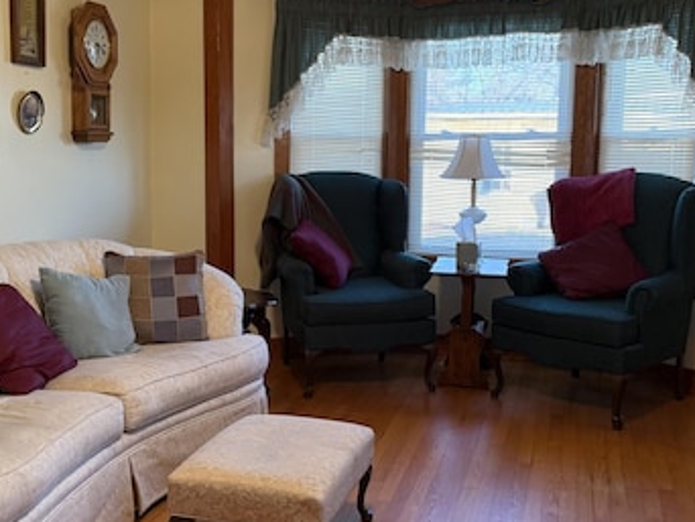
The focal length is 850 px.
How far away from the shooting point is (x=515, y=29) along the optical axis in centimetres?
499

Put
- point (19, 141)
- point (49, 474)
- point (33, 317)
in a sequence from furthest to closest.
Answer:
point (19, 141), point (33, 317), point (49, 474)

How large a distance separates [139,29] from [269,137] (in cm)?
93

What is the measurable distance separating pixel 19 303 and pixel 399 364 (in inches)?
101

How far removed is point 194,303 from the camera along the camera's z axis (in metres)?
3.56

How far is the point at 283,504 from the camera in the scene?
7.79ft

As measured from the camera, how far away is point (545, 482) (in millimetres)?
3373

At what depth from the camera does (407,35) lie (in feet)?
16.8

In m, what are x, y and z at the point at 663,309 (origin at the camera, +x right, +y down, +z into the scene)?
(1.46, 0.23, 4.09)

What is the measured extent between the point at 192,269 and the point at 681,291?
7.59 ft

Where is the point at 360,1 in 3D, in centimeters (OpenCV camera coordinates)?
(7, -152, 496)

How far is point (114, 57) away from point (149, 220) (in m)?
1.02

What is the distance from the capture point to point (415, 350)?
5226 mm

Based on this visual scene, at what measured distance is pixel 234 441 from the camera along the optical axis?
265 centimetres

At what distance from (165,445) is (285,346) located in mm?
1840

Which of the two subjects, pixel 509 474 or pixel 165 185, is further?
pixel 165 185

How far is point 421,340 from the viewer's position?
4410 mm

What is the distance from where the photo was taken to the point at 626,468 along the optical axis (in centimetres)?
354

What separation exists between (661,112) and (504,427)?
200cm

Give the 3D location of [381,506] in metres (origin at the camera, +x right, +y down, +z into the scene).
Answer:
(0.12, 0.89, 3.11)

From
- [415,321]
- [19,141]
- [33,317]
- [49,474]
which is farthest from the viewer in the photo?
[415,321]

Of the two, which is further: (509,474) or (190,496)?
(509,474)

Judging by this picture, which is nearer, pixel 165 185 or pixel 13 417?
pixel 13 417
